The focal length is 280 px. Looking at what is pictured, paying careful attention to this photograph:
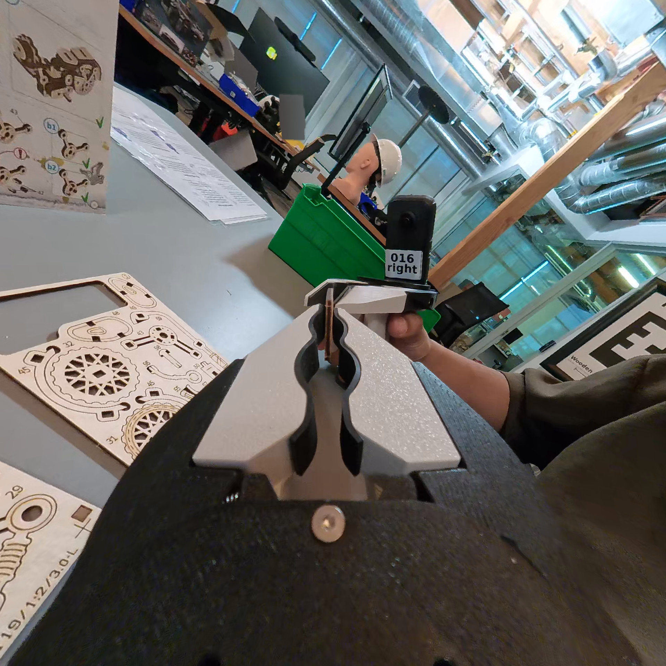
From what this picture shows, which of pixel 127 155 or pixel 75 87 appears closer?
pixel 75 87

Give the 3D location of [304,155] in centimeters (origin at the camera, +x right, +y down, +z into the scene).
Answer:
(-31.9, -200.0, 315.6)

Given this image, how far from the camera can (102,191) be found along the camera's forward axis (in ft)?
0.69

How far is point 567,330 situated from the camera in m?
4.21

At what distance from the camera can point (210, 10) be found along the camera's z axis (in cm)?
176.1

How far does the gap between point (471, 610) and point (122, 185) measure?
0.36m

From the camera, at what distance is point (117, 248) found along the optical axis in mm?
202

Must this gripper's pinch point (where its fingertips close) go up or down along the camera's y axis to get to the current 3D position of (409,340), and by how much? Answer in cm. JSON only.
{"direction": "down", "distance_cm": 2.2}

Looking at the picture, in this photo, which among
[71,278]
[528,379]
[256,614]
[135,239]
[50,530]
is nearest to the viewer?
[256,614]

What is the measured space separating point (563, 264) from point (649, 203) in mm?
1896

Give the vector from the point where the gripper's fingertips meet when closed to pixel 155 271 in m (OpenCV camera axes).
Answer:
(-0.135, -0.033, 0.060)

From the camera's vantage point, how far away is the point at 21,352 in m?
0.12

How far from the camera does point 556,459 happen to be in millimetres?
292

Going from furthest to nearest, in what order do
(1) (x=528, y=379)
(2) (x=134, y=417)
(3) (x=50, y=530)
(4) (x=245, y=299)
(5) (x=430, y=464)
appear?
(1) (x=528, y=379), (4) (x=245, y=299), (2) (x=134, y=417), (3) (x=50, y=530), (5) (x=430, y=464)

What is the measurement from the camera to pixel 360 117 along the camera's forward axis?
1067mm

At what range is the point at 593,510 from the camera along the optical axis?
0.781 ft

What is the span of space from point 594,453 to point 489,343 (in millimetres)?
3902

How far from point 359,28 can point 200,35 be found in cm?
499.9

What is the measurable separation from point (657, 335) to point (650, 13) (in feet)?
7.48

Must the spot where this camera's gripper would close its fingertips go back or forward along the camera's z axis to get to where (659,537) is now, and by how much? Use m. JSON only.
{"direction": "forward", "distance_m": 0.051}

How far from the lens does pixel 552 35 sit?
2.90 m

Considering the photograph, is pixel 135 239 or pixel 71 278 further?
pixel 135 239

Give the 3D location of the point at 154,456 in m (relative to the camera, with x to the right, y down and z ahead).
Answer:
(-0.042, 0.029, 0.065)

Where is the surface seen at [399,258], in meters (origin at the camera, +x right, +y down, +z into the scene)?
(0.068, -0.077, 0.289)

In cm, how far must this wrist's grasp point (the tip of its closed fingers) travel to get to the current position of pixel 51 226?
18.5

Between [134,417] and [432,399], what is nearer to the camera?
[432,399]

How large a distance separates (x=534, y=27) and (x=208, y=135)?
3.31m
